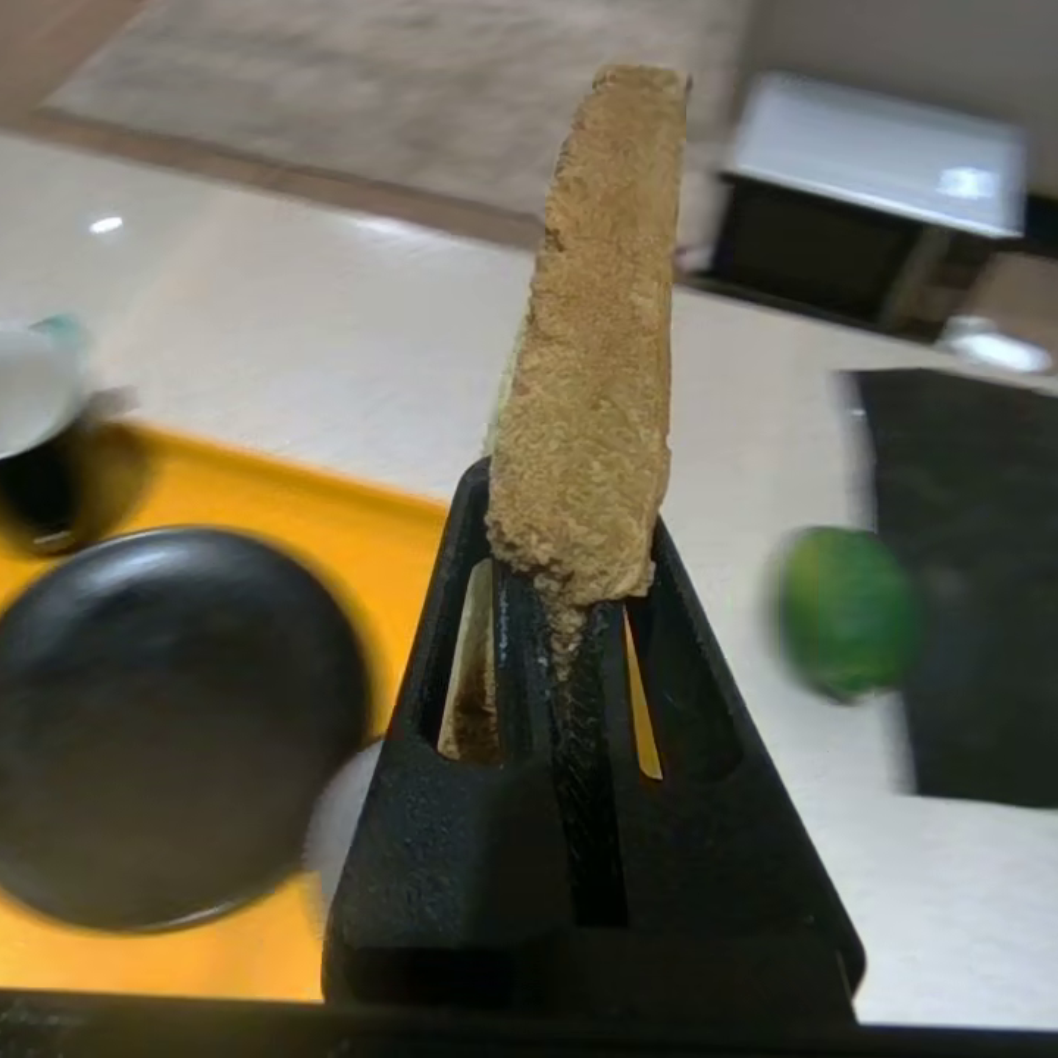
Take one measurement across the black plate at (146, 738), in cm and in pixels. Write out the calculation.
Real span ≈ 19.5 cm
Edge pixels: (50, 914), (255, 541)
Apparent span = √((255 - 50)² + (914 - 541)²) = 426 px
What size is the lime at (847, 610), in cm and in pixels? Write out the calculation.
Real span ≈ 8.3 cm
Edge pixels: (847, 529), (847, 701)
Apparent span = 701 - 529 = 172 px
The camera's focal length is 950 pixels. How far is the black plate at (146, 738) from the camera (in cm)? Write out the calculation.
Depth = focal length · real span / apparent span = 950 · 19.5 / 426 = 43.5 cm
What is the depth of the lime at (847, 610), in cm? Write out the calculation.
Depth = focal length · real span / apparent span = 950 · 8.3 / 172 = 45.8 cm
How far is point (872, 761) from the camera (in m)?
0.46
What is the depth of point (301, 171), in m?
2.04
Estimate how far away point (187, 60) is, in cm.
230.3
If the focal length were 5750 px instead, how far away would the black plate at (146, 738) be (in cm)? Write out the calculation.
Depth = focal length · real span / apparent span = 5750 · 19.5 / 426 = 263.2 cm
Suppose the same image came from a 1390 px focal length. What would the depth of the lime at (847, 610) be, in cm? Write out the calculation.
Depth = focal length · real span / apparent span = 1390 · 8.3 / 172 = 67.1 cm
